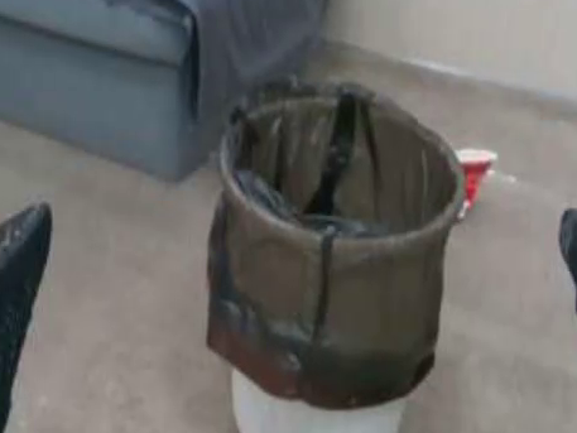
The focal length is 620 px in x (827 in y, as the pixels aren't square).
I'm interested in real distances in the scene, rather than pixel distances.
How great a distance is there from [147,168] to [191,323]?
1.135ft

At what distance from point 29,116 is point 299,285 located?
0.824 m

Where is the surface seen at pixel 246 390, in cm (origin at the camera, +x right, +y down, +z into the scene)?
(-4.4, 13.7, 64.6)

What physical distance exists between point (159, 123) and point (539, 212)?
2.216 feet

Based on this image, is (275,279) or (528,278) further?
(528,278)

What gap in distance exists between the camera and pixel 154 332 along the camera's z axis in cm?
78.7

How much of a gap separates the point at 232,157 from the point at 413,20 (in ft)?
3.617

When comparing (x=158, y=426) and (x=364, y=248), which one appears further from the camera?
(x=158, y=426)

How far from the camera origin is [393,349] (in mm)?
570

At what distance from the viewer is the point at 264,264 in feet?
1.787

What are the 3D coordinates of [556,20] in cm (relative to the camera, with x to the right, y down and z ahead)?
(61.4, -33.8, 149.3)

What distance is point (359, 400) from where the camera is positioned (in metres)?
0.570

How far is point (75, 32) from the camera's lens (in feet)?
3.368

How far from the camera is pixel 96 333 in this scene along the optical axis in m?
0.772

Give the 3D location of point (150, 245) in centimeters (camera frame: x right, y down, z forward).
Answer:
(-20.9, 3.4, 92.9)

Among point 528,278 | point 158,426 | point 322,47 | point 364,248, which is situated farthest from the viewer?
point 322,47

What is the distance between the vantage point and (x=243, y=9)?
1069 millimetres

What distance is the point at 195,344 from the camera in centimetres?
78.1

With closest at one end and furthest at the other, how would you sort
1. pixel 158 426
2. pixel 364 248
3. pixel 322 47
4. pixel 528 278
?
pixel 364 248 → pixel 158 426 → pixel 528 278 → pixel 322 47

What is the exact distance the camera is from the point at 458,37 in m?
1.571

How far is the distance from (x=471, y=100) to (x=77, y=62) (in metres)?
0.902

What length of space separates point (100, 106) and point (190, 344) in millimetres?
453

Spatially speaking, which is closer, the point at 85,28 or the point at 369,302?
the point at 369,302
